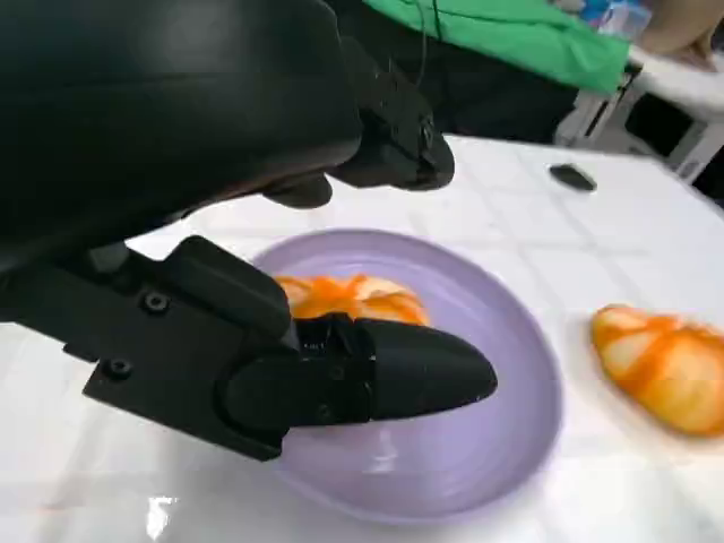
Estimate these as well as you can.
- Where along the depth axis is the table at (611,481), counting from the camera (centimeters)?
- Looks like 24.3 cm.
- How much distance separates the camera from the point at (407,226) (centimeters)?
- Its depth is about 38.8 cm.
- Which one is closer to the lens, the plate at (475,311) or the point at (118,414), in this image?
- The point at (118,414) is nearer.
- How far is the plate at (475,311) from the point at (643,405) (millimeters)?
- Looks like 120 mm.
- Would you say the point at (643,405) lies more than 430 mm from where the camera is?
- Nope.
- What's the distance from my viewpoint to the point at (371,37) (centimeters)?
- I'd say 62.8 cm.
